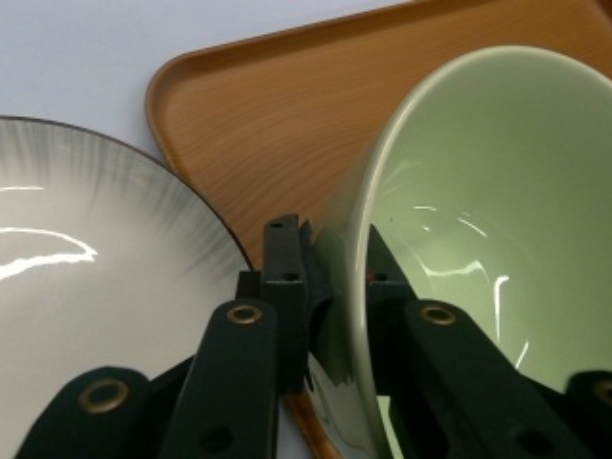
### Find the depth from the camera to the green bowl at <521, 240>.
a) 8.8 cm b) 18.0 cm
b

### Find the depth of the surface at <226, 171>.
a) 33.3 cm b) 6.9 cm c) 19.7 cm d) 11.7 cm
c

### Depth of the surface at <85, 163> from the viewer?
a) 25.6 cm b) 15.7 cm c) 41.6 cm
b

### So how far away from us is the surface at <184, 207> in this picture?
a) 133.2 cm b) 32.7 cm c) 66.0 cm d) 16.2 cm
d

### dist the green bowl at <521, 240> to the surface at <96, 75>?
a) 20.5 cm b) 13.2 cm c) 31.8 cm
a

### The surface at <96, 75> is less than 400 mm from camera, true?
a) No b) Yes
b

